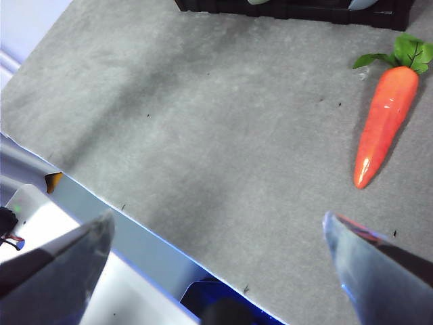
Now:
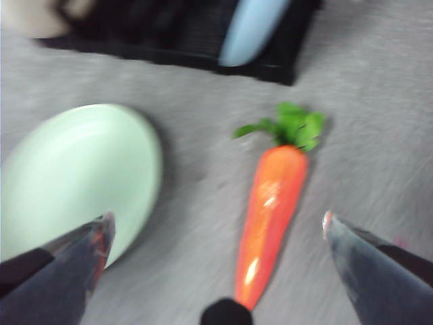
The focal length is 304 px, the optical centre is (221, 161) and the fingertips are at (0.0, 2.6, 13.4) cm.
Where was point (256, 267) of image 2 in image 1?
[372, 156]
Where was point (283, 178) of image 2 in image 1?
[399, 90]
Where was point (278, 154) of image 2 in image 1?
[396, 72]
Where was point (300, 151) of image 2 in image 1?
[414, 73]
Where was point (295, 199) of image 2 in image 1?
[408, 108]
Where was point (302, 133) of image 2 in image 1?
[417, 59]
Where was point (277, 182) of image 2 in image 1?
[394, 93]
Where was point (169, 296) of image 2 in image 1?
[297, 176]
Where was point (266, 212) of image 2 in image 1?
[383, 115]
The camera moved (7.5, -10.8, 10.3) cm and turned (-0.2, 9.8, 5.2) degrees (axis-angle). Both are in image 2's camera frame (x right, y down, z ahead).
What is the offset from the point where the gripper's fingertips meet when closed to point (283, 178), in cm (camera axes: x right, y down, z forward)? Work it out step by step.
Same point in image 1: (399, 90)
Lens distortion: small
Corrected for the turn = (399, 90) rotated by (0.2, -9.8, -5.2) degrees = (329, 82)
Disparity in y = 82 - 178 = -96 px
Pixels from centre = 82 - 161 = -79 px
Depth = (focal length * move down - pixels from centre * move ahead) / disparity = (304 * (-10.8) - (-79) * 10.3) / (-96) = (-3283.2 - (-813.7)) / (-96) = -2469.5 / (-96) = 25.7 cm
Right of the camera = (x - centre x) * depth / focal length = (283 - 221) * 25.7 / 304 = 5.2 cm
Down from the camera = (y - centre y) * depth / focal length = (178 - 161) * 25.7 / 304 = 1.4 cm
From the fingertips = (right, down, depth) - fingertips = (5.2, 1.4, 25.7) - (0.0, 2.6, 13.4) = (5.2, -1.2, 12.3) cm
If I closed now, would that point be between the fingertips? no
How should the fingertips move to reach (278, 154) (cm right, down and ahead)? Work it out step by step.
Same point in image 1: (396, 72)
Lens distortion: small
Corrected for the turn = (396, 72) rotated by (0.2, -9.8, -5.2) degrees = (325, 65)
Disparity in y = 65 - 154 = -89 px
Pixels from centre = 65 - 161 = -96 px
Depth = (focal length * move down - pixels from centre * move ahead) / disparity = (304 * (-10.8) - (-96) * 10.3) / (-89) = (-3283.2 - (-988.8)) / (-89) = -2294.4 / (-89) = 25.8 cm
Right of the camera = (x - centre x) * depth / focal length = (278 - 221) * 25.8 / 304 = 4.8 cm
Down from the camera = (y - centre y) * depth / focal length = (154 - 161) * 25.8 / 304 = -0.6 cm
From the fingertips = (right, down, depth) - fingertips = (4.8, -0.6, 25.8) - (0.0, 2.6, 13.4) = (4.8, -3.2, 12.4) cm
If I closed now, would that point be between the fingertips? no
